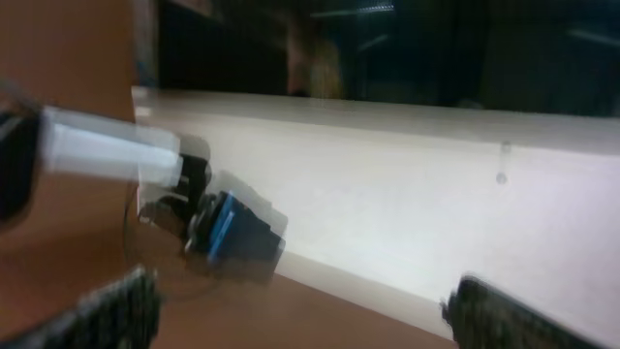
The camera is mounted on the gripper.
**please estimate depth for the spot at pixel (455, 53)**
Roughly 512 mm.

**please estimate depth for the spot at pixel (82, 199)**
Roughly 798 mm.

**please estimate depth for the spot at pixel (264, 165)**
Roughly 685 mm.

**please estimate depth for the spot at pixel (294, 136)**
Roughly 641 mm.

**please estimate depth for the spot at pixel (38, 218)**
Roughly 725 mm.

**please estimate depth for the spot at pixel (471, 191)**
Roughly 501 mm.

